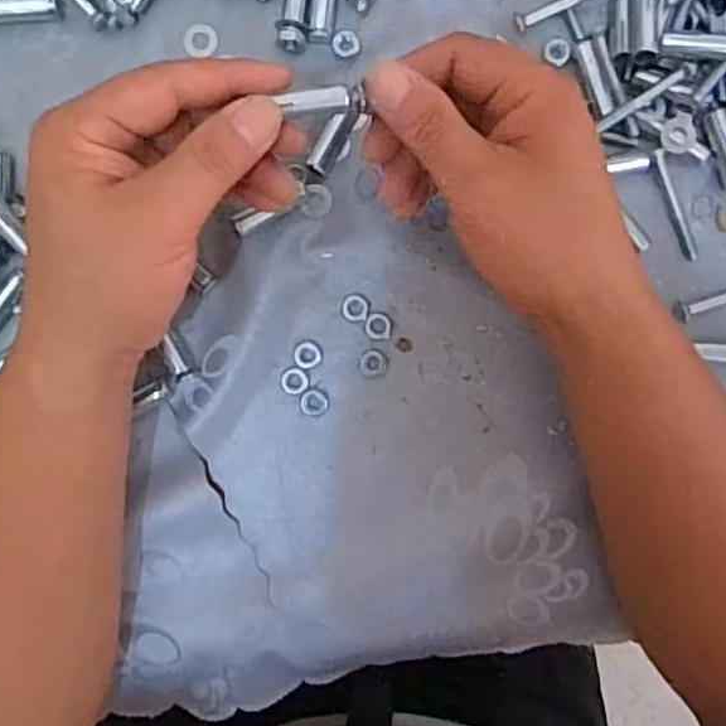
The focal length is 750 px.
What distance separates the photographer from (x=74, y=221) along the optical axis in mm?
264

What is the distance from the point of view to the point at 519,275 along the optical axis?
28.8 centimetres

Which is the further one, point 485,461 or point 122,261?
point 485,461

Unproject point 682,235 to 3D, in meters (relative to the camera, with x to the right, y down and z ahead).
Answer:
(0.159, -0.064, 0.370)

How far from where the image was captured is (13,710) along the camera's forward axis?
0.31 m

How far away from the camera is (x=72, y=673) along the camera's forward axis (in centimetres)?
32.4

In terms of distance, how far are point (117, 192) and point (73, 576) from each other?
0.16 meters

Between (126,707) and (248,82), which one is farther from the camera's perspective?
(126,707)

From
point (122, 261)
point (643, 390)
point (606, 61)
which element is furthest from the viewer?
point (606, 61)

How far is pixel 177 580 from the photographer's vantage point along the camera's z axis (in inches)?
14.51

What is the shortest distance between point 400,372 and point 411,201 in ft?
0.28

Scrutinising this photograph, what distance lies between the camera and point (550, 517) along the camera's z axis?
370 millimetres

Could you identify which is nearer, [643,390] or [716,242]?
[643,390]

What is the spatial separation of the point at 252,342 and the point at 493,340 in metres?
0.12

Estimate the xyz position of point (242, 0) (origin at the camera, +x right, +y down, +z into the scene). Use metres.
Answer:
(-0.059, -0.177, 0.367)

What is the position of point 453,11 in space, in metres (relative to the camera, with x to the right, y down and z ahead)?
(0.045, -0.174, 0.371)

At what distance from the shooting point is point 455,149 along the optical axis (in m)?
0.29

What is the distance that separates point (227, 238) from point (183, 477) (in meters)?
0.12

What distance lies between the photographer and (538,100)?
28.3 cm

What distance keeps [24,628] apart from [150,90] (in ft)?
0.71

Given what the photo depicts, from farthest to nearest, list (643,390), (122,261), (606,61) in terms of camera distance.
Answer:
1. (606,61)
2. (643,390)
3. (122,261)

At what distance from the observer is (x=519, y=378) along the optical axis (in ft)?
1.22

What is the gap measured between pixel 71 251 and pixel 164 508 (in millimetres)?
151
